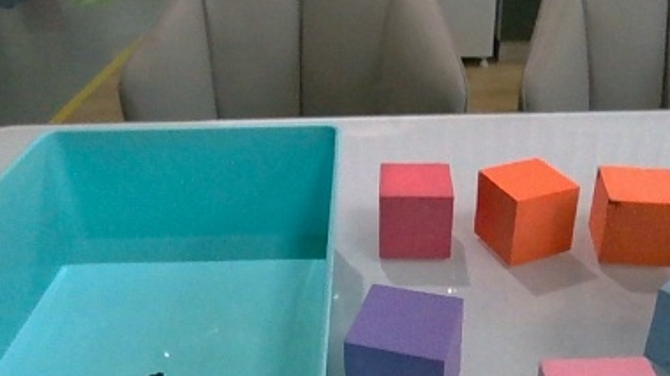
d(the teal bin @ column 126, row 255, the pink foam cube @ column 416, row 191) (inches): 10
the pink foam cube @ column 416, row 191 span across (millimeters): 57
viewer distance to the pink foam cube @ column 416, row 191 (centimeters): 55
